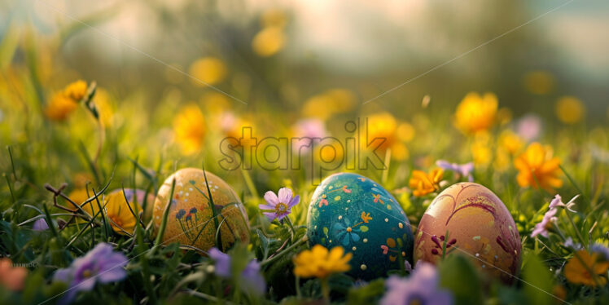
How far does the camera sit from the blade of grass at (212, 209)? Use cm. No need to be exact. 30 cm.
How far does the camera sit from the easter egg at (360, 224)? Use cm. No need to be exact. 29 cm.
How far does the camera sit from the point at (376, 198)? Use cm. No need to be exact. 30 cm.
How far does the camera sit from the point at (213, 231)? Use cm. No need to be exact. 30 cm.
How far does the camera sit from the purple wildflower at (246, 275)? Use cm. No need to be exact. 24 cm.
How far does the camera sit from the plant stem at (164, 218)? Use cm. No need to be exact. 27 cm.
